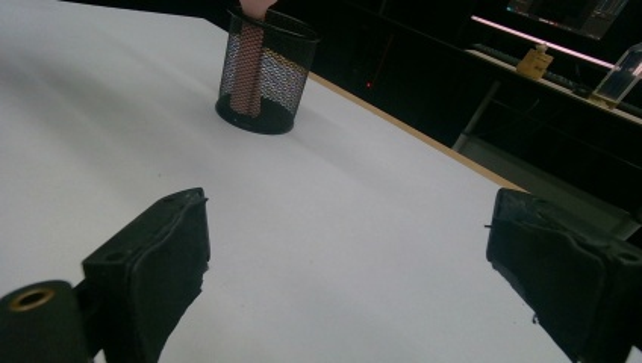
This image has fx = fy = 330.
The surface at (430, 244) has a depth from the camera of 26 centimetres.
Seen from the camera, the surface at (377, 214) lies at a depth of 27 centimetres.
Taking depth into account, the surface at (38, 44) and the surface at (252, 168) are 26 centimetres apart.
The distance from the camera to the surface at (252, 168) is 27 centimetres.
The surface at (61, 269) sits 15 centimetres from the camera.
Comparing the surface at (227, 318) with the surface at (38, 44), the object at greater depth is the surface at (38, 44).
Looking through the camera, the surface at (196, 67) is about 41 centimetres away.
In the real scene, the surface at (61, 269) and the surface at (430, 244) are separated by 24 centimetres, point to point.
